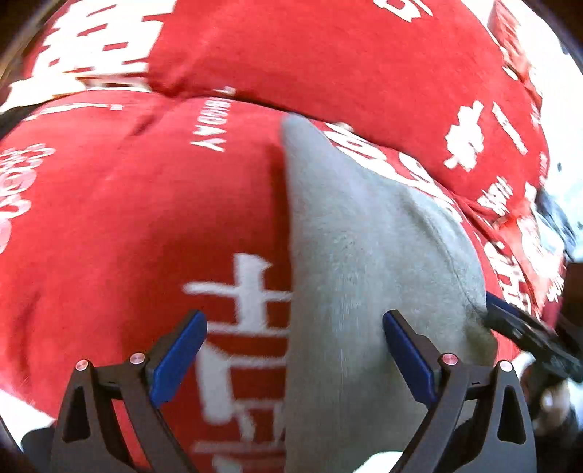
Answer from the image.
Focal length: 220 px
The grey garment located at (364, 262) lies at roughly 12.8 centimetres from the camera.
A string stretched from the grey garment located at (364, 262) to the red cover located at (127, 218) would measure 17.6 centimetres.
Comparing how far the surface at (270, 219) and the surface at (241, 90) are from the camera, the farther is the surface at (241, 90).
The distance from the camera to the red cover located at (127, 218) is 14.3 centimetres.
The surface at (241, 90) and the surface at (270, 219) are 30.3 centimetres apart.
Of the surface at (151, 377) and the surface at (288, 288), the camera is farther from the surface at (288, 288).
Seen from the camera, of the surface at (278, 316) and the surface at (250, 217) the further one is the surface at (250, 217).
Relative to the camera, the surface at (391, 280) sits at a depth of 13.3 centimetres.
